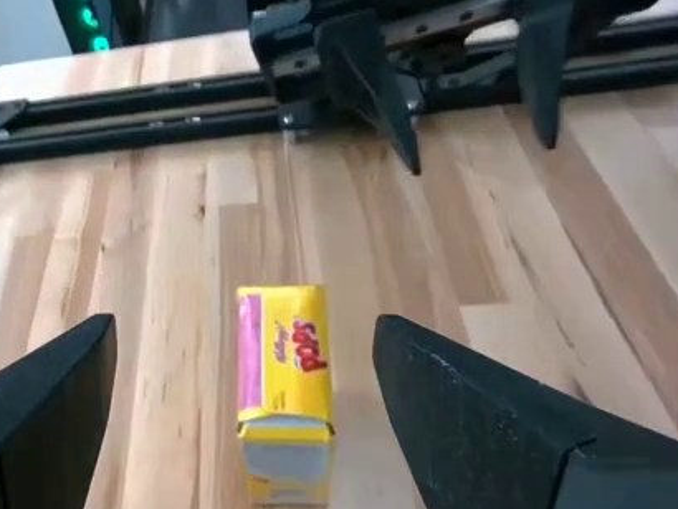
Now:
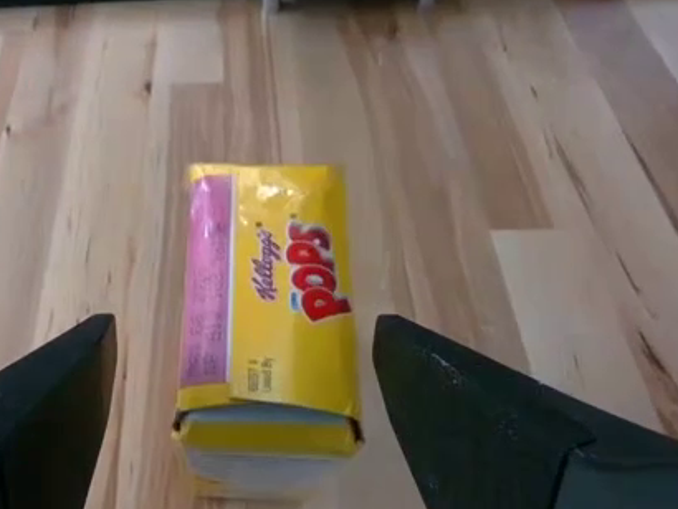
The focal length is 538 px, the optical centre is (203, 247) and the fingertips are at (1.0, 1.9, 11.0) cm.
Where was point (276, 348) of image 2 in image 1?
[287, 386]
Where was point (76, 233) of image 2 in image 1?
[158, 323]
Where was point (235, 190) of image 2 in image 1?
[263, 303]
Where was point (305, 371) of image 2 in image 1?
[302, 397]
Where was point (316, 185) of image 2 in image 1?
[308, 298]
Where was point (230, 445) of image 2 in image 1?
[267, 439]
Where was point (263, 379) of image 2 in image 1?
[281, 402]
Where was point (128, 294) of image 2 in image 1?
[198, 365]
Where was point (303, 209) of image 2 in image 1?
[301, 312]
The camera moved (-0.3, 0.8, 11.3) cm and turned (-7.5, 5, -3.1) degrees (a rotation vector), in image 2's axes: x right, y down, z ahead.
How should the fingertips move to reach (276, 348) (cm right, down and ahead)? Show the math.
Match in image 1: (287, 386)
Lens distortion: small
Without the rotation = (287, 386) rotated by (7.5, -5, 3.1) degrees = (232, 315)
Parallax in x = 232 - 276 = -44 px
Pixels from centre = 232 - 203 = 29 px
Depth = (focal length * move right - pixels from centre * move ahead) / parallax = (538 * (-0.3) - 29 * 11.3) / (-44) = (-161.4 - 327.7) / (-44) = -489.1 / (-44) = 11.1 cm
Right of the camera = (x - centre x) * depth / focal length = (276 - 203) * 11.1 / 538 = 1.5 cm
Down from the camera = (y - centre y) * depth / focal length = (348 - 247) * 11.1 / 538 = 2.1 cm
From the fingertips = (right, down, depth) - fingertips = (1.5, 2.1, 11.1) - (1.0, 1.9, 11.0) = (0.5, 0.2, 0.1) cm
Between the fingers? yes
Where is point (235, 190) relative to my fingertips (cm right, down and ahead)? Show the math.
Match in image 1: (263, 303)
Lens distortion: small
Without the rotation = (263, 303) rotated by (7.5, -5, 3.1) degrees = (214, 234)
Parallax in y = 234 - 190 = 44 px
Pixels from centre = 234 - 247 = -13 px
Depth = (focal length * move down - pixels from centre * move ahead) / parallax = (538 * 0.8 - (-13) * 11.3) / 44 = (430.4 - (-146.9)) / 44 = 577.3 / 44 = 13.1 cm
Right of the camera = (x - centre x) * depth / focal length = (235 - 203) * 13.1 / 538 = 0.8 cm
Down from the camera = (y - centre y) * depth / focal length = (190 - 247) * 13.1 / 538 = -1.4 cm
From the fingertips = (right, down, depth) - fingertips = (0.8, -1.4, 13.1) - (1.0, 1.9, 11.0) = (-0.2, -3.3, 2.1) cm
Between the fingers? no
